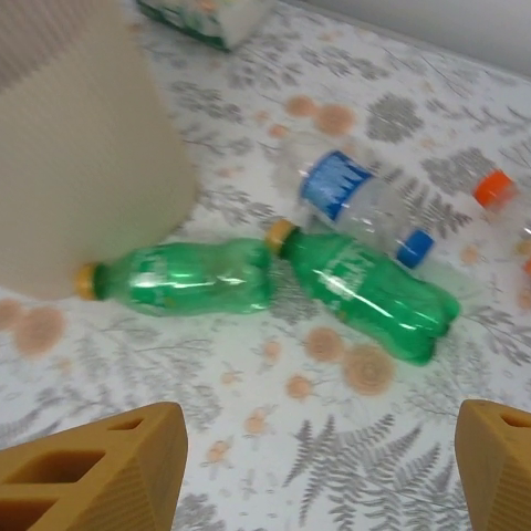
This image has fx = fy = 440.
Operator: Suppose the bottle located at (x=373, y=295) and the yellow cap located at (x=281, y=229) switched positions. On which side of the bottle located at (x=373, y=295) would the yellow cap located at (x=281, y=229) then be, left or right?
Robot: right
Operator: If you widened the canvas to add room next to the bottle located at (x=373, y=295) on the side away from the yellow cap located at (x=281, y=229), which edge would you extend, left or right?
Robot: right
